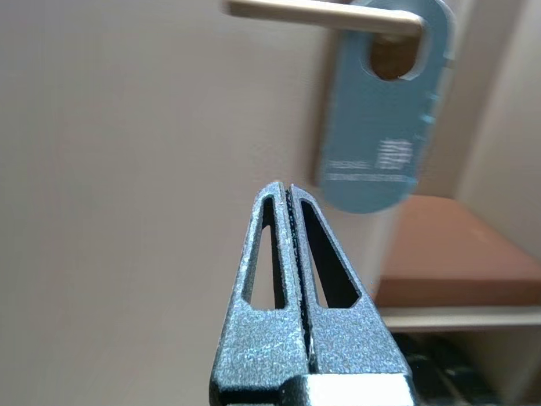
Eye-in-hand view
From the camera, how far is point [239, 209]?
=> about 38.6 centimetres
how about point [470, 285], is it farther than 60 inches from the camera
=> nope
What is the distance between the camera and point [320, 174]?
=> about 31.7 centimetres
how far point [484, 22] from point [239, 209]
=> about 99.1 centimetres
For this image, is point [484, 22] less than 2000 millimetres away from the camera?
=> yep
